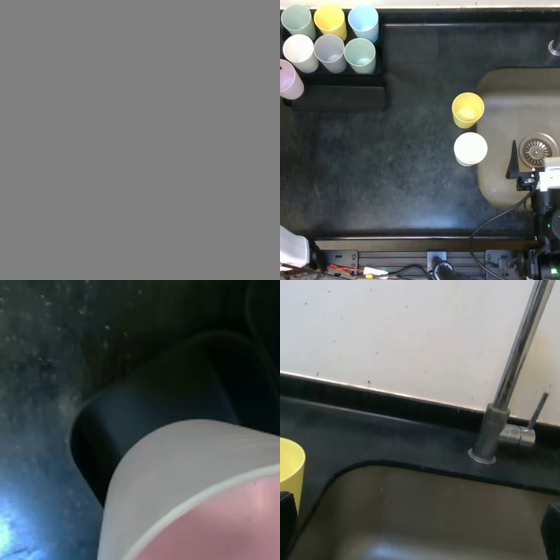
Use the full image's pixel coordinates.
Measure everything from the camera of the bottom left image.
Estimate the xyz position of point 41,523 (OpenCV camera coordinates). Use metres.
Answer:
(-0.052, 0.054, 0.248)

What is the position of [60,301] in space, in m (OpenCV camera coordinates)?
(-0.038, -0.056, 0.232)

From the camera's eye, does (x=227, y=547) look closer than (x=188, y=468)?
No

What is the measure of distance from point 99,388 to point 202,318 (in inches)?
2.42

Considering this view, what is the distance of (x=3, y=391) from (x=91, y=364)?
0.148 feet

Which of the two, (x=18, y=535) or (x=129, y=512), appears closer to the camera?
(x=129, y=512)

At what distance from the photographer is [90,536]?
0.841 ft

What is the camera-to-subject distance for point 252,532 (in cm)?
17.7

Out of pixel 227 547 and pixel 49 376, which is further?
pixel 49 376

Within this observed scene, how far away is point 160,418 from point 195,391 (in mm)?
22

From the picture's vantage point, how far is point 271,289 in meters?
0.248

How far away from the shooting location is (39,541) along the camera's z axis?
0.249 m

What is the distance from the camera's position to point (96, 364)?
0.242m

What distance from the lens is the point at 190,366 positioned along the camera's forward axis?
25.2 cm

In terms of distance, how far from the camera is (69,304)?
0.767 feet

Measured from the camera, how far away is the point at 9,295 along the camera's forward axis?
226 millimetres

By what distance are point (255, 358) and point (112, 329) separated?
7.0cm
